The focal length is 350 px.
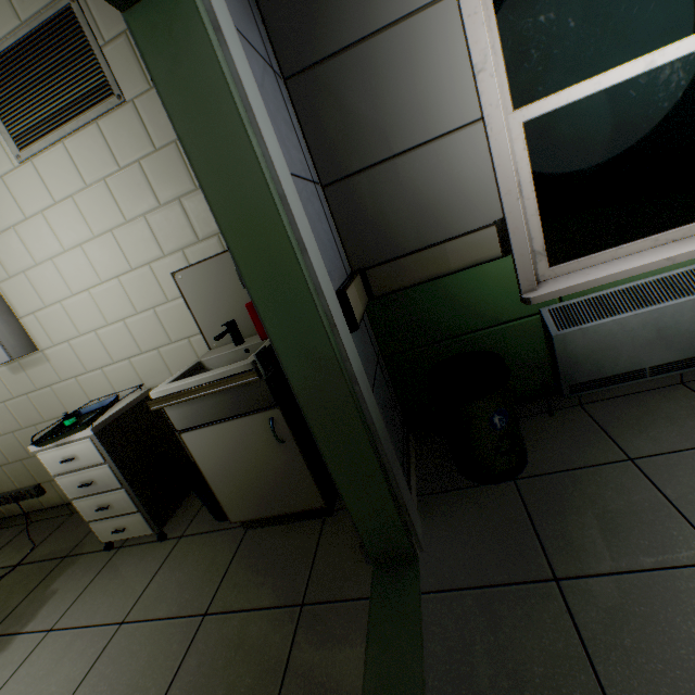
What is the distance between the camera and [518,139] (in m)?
1.70

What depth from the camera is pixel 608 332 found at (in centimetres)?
173

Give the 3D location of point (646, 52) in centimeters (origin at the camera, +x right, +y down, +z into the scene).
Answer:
(136, -134, 158)

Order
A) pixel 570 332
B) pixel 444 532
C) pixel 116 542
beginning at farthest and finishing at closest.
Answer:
pixel 116 542 > pixel 570 332 > pixel 444 532

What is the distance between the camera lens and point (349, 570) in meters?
1.55

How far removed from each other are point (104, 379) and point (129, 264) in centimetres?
90

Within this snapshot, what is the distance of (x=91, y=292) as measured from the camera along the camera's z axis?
2232mm

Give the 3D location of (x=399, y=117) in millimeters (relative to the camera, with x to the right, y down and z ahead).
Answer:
(246, -1093, 1654)

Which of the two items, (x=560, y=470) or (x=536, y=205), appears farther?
(x=536, y=205)

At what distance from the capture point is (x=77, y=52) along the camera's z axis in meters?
1.74

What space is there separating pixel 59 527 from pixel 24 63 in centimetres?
323

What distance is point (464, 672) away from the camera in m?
1.08

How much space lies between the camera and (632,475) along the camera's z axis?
1.49 metres

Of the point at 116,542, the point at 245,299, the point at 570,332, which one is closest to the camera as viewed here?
the point at 570,332

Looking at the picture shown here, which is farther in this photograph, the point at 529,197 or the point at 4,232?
the point at 4,232

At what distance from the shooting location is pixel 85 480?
2.09m

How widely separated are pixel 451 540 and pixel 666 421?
3.96ft

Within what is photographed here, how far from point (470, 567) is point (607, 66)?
7.55 feet

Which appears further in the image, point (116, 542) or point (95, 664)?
point (116, 542)

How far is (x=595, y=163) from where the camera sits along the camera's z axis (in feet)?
5.60

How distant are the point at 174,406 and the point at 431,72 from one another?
1985mm

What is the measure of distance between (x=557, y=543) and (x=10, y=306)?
3424mm

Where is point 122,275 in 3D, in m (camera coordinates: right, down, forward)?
(-1.40, -0.45, 2.16)
